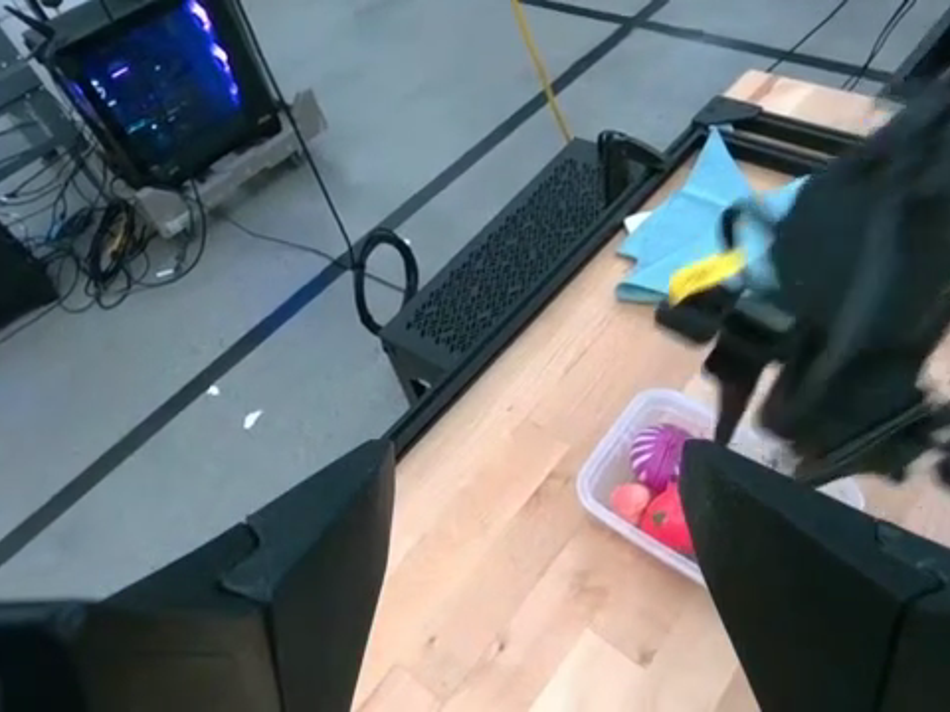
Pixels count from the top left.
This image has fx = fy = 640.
[request] how far up or down should you move the gripper, in its own frame, to line up on the produce near column 665, row 525? Answer in a sentence.
[reply] The vertical component of the produce near column 665, row 525's offset from the gripper axis, in the wrist image, is 207 mm down.
[request] What's the lateral misalignment of the produce near column 665, row 525 relative to the jaws? Answer in a sentence.
[reply] The off-center distance of the produce near column 665, row 525 from the gripper centerline is 117 mm to the right.
[request] How far ahead of the fingertips is the produce near column 665, row 525, measured along the gripper's pointing direction? Answer in a sentence.
[reply] Measured along the approach axis, the fingertips are short of the produce near column 665, row 525 by 288 mm.
